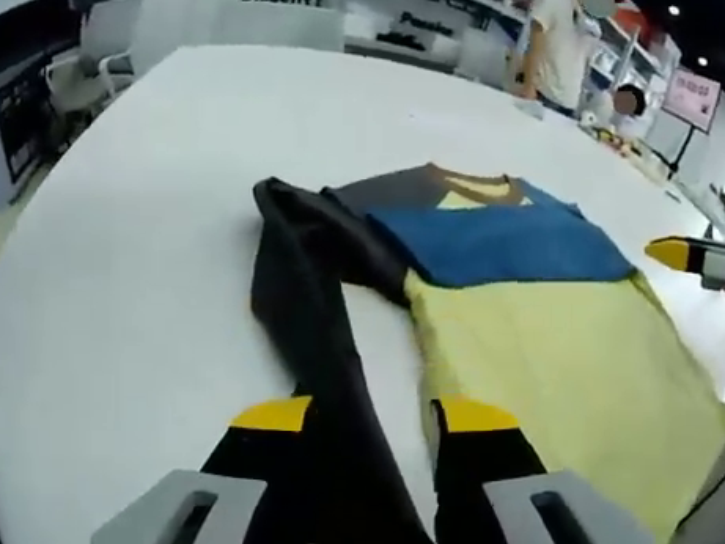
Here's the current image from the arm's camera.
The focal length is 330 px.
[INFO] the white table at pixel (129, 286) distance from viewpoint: 16.9 cm
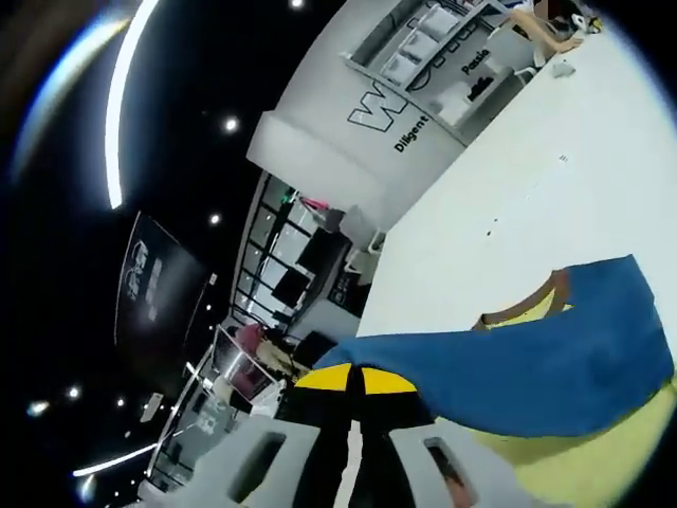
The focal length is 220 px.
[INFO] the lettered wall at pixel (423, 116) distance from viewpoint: 193.5 cm
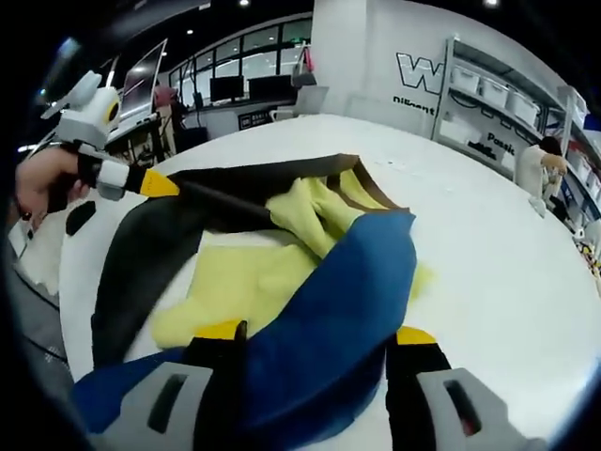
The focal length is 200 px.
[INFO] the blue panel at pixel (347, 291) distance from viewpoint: 9.3 cm
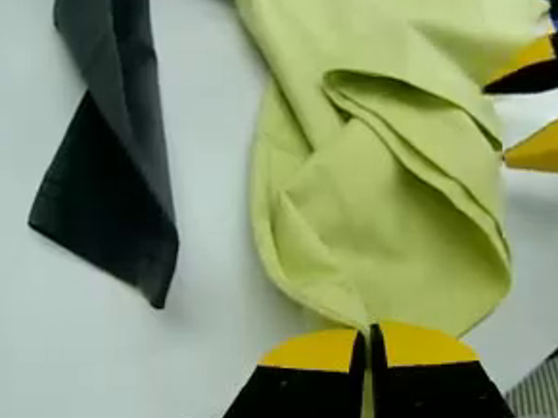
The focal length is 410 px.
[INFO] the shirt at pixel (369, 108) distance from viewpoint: 17.4 cm
